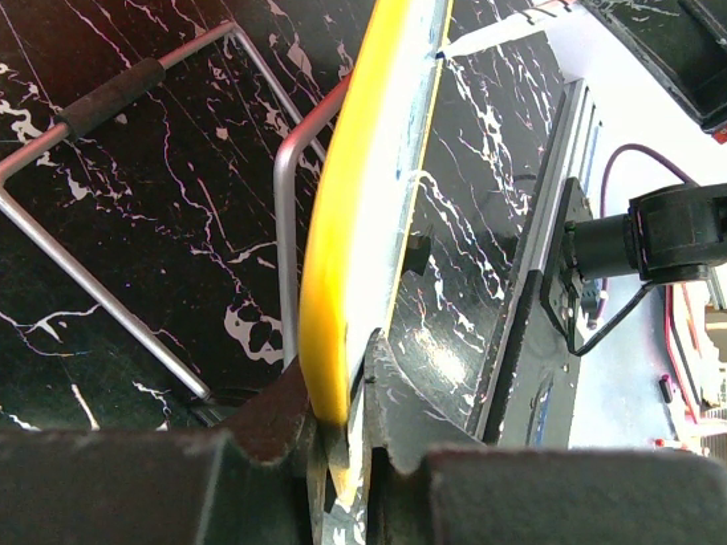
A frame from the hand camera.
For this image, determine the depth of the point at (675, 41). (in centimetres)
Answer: 21.5 cm
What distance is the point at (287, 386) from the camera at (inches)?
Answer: 4.3 in
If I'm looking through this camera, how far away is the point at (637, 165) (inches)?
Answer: 34.1 in
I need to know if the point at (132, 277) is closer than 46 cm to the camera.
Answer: Yes
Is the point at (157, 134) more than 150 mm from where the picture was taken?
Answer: Yes
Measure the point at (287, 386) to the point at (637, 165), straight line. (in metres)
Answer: 0.912 m
